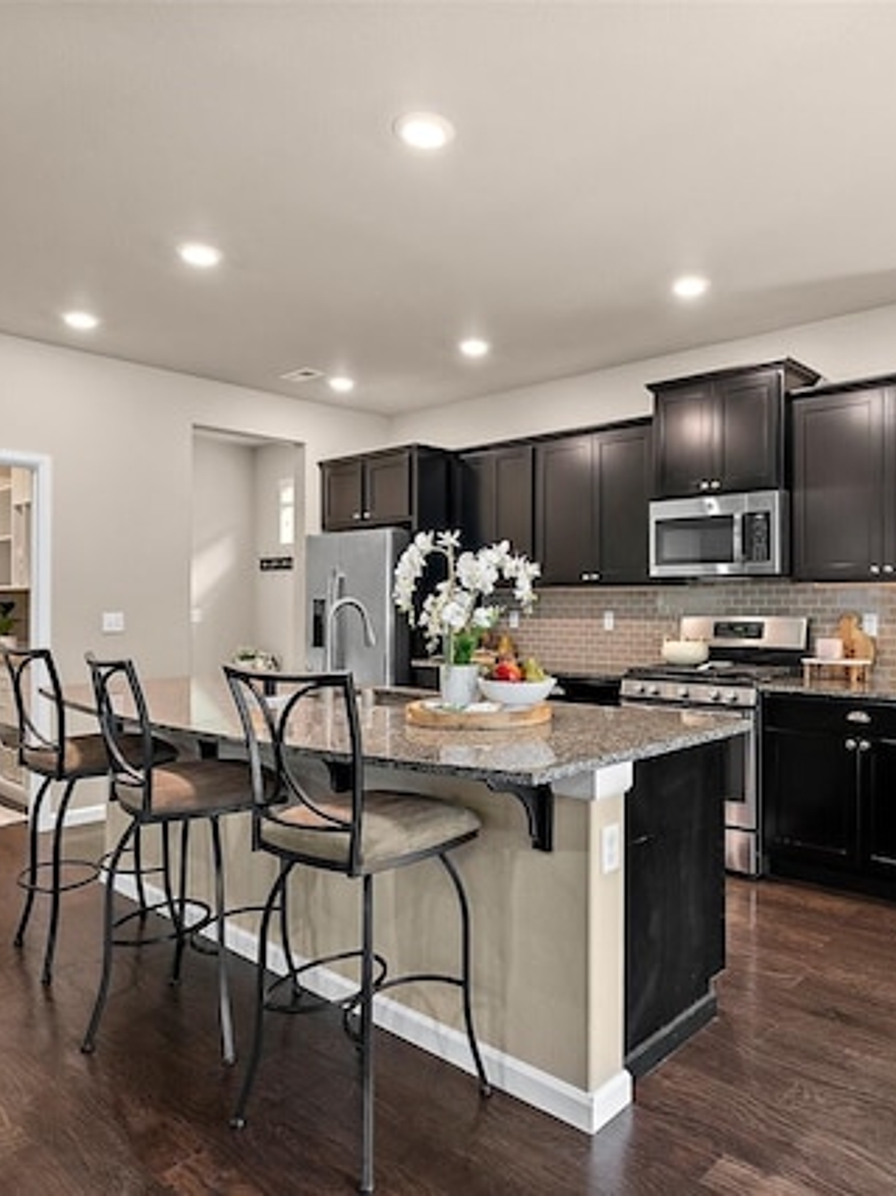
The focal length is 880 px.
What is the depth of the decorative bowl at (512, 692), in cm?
267.8
